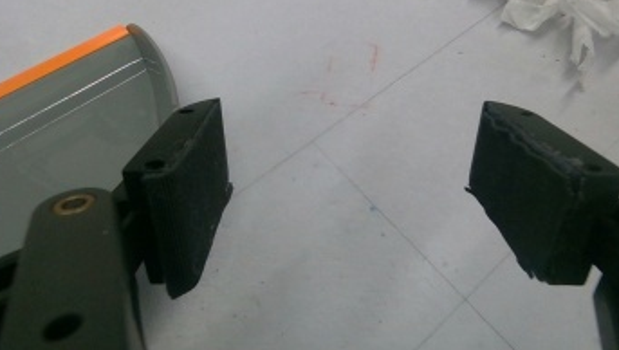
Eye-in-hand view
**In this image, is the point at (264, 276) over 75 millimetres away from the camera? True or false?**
True

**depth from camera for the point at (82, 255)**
Approximately 65 millimetres

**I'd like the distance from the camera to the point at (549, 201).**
Approximately 78 millimetres

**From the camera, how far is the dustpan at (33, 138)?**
Approximately 187 millimetres

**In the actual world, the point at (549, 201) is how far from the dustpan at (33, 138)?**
Approximately 210 millimetres

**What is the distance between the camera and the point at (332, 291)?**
Approximately 150 millimetres

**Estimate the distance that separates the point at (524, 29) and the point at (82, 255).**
Approximately 228 millimetres

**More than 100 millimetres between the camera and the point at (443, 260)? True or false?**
True

